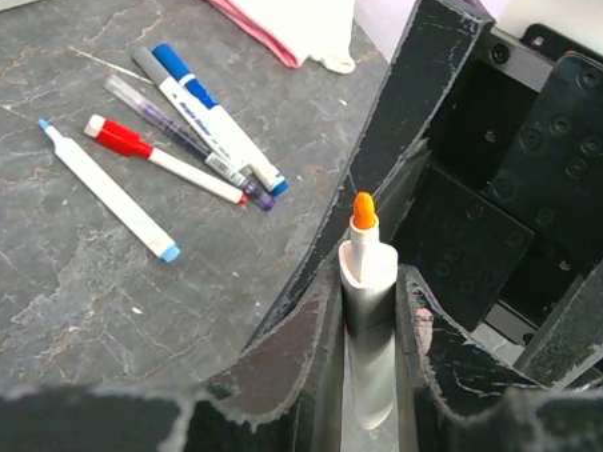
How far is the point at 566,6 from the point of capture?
14.6 cm

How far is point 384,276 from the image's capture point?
0.399 feet

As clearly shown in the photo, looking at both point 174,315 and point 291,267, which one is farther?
point 291,267

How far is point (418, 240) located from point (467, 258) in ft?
0.055

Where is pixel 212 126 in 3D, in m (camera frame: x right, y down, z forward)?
(-0.063, -0.073, 0.432)

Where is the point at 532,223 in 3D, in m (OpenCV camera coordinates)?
(0.068, -0.001, 0.162)

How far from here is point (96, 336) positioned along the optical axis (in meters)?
0.312

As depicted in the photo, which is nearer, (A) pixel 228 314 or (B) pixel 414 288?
(B) pixel 414 288

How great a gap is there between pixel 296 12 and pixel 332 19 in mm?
49

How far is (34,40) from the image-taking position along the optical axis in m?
0.395

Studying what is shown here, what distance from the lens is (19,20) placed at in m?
0.397

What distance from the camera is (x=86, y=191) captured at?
356 millimetres

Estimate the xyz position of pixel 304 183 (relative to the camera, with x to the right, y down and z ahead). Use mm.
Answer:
(4, -35, 478)

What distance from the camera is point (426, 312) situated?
106mm

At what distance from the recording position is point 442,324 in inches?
3.92

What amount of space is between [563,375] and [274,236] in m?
0.304

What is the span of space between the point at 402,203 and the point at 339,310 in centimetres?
6.5

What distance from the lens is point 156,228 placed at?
35.7 cm

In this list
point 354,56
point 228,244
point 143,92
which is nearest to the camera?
point 228,244

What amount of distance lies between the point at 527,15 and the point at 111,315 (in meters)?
0.259

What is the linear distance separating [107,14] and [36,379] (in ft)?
0.929

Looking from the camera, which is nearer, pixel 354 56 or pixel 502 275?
pixel 502 275

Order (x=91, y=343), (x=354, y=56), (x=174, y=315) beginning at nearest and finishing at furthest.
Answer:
1. (x=91, y=343)
2. (x=174, y=315)
3. (x=354, y=56)
